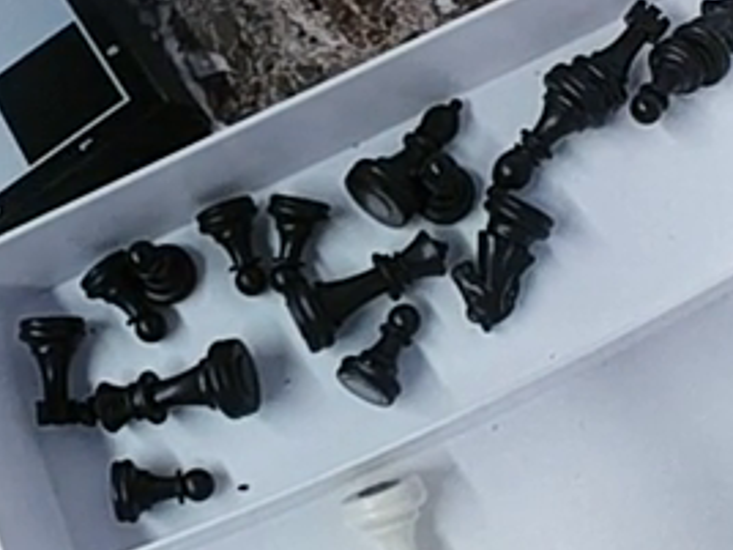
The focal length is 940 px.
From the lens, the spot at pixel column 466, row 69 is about twenty-three centimetres away.
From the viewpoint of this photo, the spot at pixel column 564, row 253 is twenty-three centimetres away.
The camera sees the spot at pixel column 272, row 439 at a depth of twenty-three centimetres.
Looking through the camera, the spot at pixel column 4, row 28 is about twenty-five centimetres away.
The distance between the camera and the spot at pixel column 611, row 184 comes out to twenty-three centimetres.
